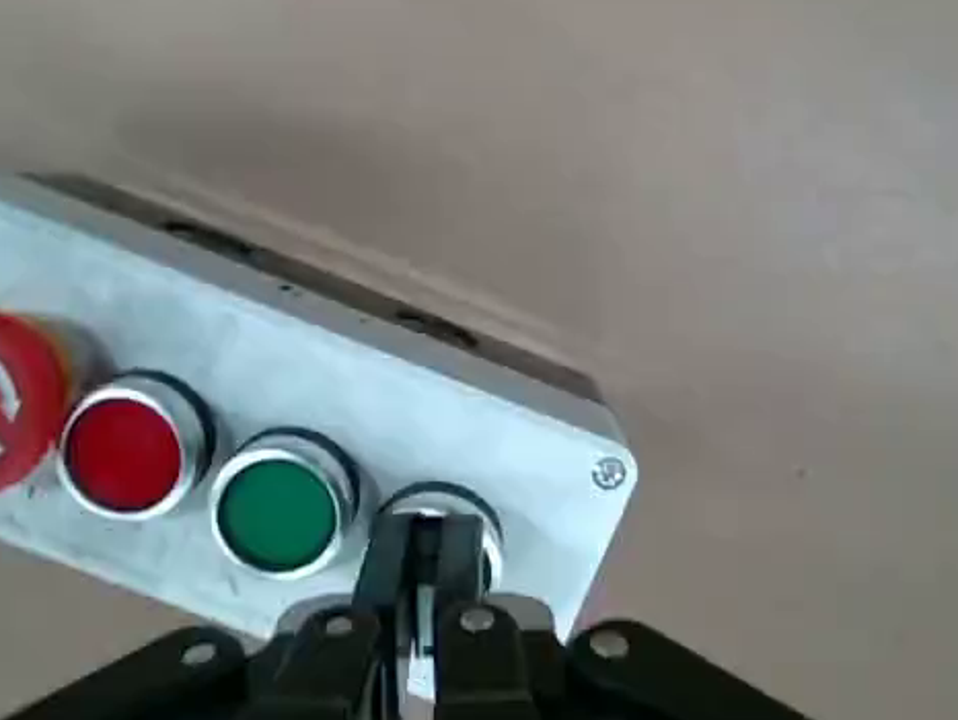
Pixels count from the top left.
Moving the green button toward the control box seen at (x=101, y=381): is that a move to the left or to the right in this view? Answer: Left
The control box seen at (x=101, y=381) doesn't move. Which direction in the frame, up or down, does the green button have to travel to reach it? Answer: Up
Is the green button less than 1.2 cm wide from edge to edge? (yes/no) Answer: No
